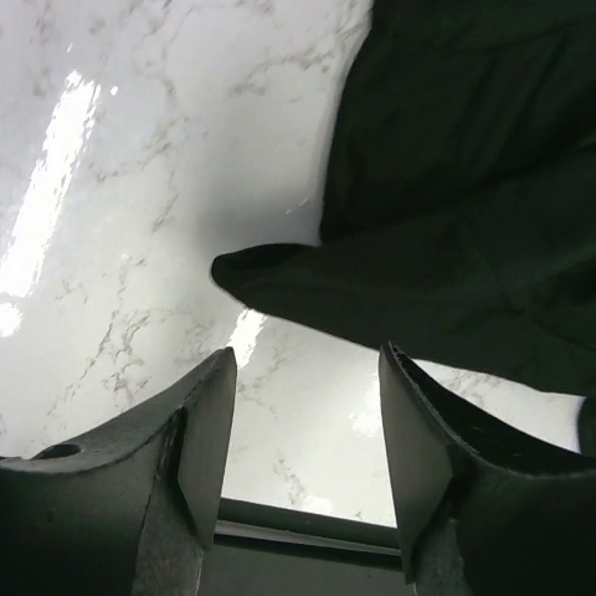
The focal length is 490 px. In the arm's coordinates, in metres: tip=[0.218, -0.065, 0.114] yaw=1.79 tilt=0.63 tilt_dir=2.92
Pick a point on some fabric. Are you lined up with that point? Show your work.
Fabric: pixel (510, 222)
Going straight down, the gripper lands at: (257, 293)
Gap right in the picture ≈ 0.126 m
Gap up in the picture ≈ 0.025 m
Picture right, in the arm's axes = (cos(yaw), sin(yaw)) = (cos(1.79), sin(1.79)) = (-0.217, 0.976)
Picture up, in the arm's axes = (-sin(yaw), cos(yaw)) = (-0.976, -0.217)
Move = gap right × picture right + gap up × picture up = 0.126 × (-0.217, 0.976) + 0.025 × (-0.976, -0.217) = (-0.052, 0.118) m
New position = tip + move = (0.218, -0.065) + (-0.052, 0.118) = (0.166, 0.053) m
Length of the move = √((-0.052)² + 0.118²) = 0.129 m
Lined up (within 0.02 m)? 0.129 ≥ 0.02, so no
